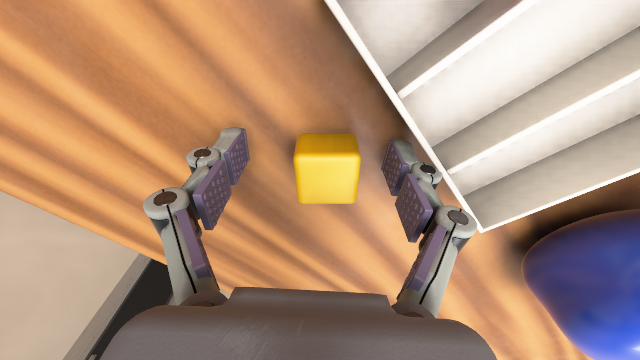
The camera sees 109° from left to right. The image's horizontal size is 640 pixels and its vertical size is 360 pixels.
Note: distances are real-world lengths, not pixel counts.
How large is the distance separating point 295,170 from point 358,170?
3.4cm

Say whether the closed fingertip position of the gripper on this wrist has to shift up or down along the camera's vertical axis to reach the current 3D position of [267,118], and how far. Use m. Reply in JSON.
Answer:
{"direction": "up", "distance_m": 0.022}

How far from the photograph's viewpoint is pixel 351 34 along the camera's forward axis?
0.079m

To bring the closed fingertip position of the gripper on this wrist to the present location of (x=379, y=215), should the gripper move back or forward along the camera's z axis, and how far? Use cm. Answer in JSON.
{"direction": "forward", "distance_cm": 4.4}

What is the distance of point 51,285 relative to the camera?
1056 millimetres

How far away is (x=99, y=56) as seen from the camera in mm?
115

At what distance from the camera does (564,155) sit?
0.137 meters

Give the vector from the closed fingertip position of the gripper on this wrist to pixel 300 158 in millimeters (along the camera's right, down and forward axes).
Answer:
(-8, 3, -21)

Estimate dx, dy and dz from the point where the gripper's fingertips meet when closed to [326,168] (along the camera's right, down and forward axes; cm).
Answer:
(0.5, 0.8, -1.8)

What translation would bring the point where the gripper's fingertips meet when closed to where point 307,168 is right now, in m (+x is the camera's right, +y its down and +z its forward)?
(-0.005, 0.008, -0.018)

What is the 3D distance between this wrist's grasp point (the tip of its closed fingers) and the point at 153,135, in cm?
10.2

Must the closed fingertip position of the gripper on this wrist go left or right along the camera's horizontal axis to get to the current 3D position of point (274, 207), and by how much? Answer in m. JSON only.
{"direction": "left", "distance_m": 0.034}

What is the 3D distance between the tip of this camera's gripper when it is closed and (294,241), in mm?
99

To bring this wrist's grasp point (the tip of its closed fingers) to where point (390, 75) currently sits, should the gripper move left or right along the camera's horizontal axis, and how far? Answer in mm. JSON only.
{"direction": "right", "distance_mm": 37}

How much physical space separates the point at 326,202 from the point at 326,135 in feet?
0.129

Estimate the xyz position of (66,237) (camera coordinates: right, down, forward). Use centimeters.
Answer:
(-129.1, 29.3, 117.4)

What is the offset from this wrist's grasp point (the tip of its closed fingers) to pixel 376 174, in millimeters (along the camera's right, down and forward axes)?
(41, 10, 19)

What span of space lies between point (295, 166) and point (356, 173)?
0.108ft

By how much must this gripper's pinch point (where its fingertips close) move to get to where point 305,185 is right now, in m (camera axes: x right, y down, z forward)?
(-0.006, 0.017, -0.011)

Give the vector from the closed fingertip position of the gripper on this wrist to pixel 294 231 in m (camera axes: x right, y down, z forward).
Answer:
(-0.020, 0.058, 0.059)
